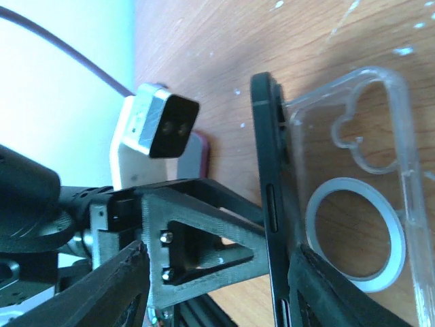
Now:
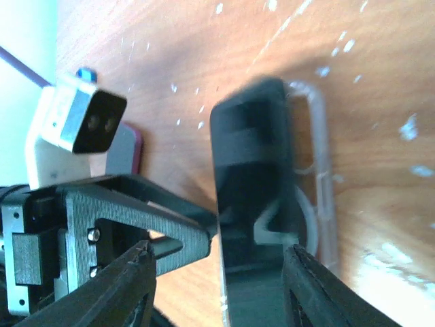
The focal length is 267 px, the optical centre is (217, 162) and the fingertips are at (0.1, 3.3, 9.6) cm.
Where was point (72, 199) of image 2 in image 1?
[147, 201]
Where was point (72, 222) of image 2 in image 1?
[147, 223]
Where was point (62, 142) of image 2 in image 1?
[141, 146]
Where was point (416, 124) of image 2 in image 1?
out of view
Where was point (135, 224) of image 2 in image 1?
[206, 229]
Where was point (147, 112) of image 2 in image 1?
[213, 118]
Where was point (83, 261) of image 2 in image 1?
[156, 262]
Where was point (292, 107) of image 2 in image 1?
[367, 97]
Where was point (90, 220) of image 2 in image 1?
[163, 222]
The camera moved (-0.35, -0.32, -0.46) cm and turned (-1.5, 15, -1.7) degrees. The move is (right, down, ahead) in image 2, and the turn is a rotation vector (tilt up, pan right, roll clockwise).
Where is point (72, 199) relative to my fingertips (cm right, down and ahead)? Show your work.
In image 1: (147, 201)
Lens distortion: small, but the point shifts too little to triangulate reliably
Depth by eye ≈ 14.0 cm
Right of the camera = (x - centre x) * depth / focal length = (72 - 217) * 14.0 / 267 = -7.6 cm
Down from the camera = (y - centre y) * depth / focal length = (199 - 162) * 14.0 / 267 = 1.9 cm
From the fingertips = (right, down, depth) - fingertips = (-7.6, 1.9, 14.0) - (0.1, 3.3, 9.6) = (-7.7, -1.4, 4.4) cm
Between the fingers? no
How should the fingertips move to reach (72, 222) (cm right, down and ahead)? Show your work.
In image 1: (147, 223)
Lens distortion: small, but the point shifts too little to triangulate reliably
Depth by eye ≈ 14.1 cm
Right of the camera = (x - centre x) * depth / focal length = (72 - 217) * 14.1 / 267 = -7.7 cm
Down from the camera = (y - centre y) * depth / focal length = (222 - 162) * 14.1 / 267 = 3.2 cm
From the fingertips = (right, down, depth) - fingertips = (-7.7, 3.2, 14.1) - (0.1, 3.3, 9.6) = (-7.8, -0.1, 4.5) cm
Between the fingers? no
